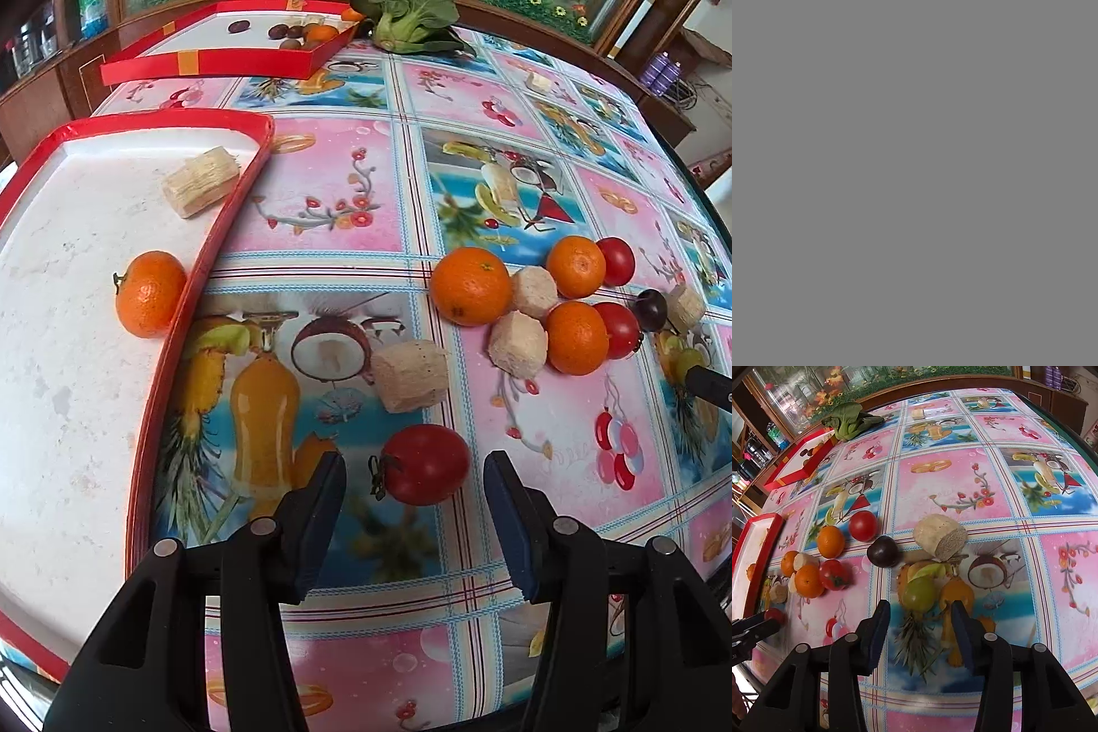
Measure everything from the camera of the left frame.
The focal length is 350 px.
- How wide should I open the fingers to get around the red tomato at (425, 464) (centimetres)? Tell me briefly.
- Maybe 3.2 centimeters.
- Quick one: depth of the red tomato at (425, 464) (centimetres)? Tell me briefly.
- It's roughly 11.1 centimeters from the lens.
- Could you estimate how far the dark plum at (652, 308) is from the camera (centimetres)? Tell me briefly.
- It's about 18.2 centimeters away.
